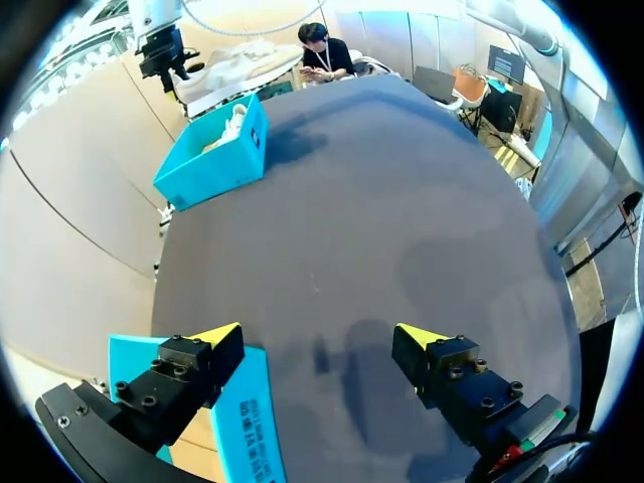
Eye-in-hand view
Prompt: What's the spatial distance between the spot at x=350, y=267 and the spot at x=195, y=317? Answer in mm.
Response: About 330 mm

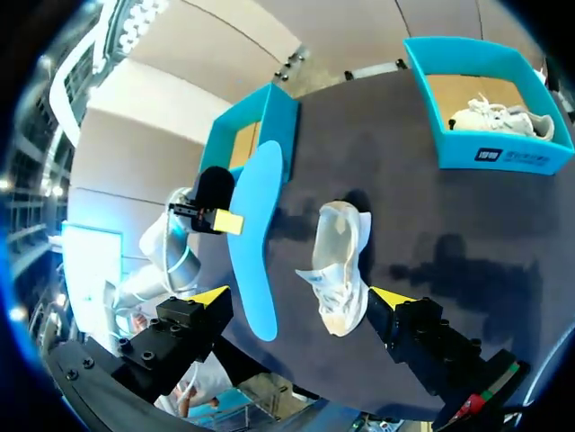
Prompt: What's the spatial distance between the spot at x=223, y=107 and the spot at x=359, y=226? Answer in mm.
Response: About 2188 mm

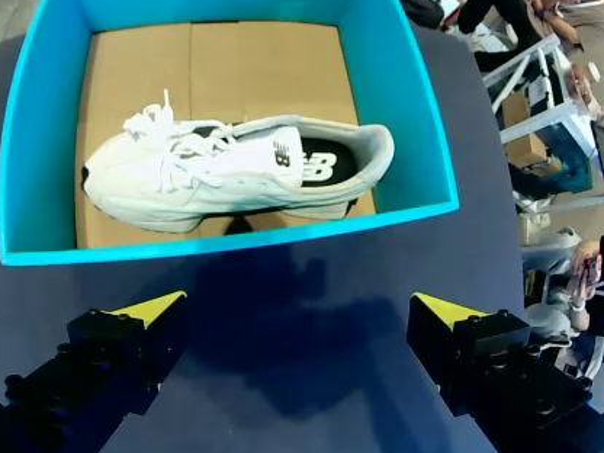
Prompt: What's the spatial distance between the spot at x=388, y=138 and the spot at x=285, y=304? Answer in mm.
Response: About 207 mm

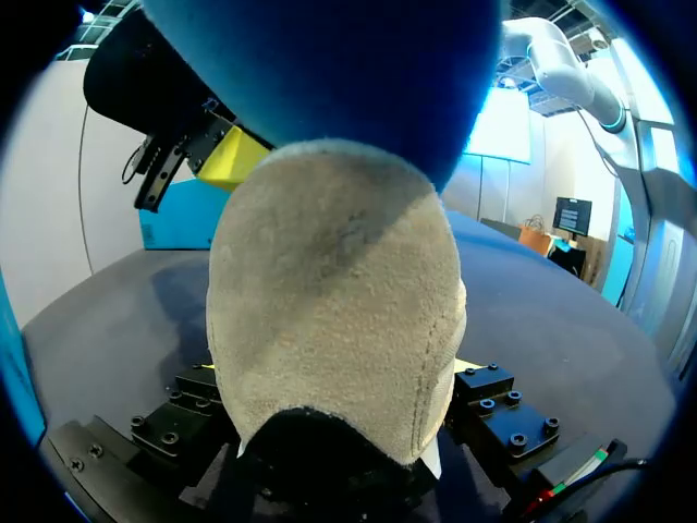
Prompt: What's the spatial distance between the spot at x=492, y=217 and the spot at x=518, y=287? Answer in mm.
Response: About 1974 mm

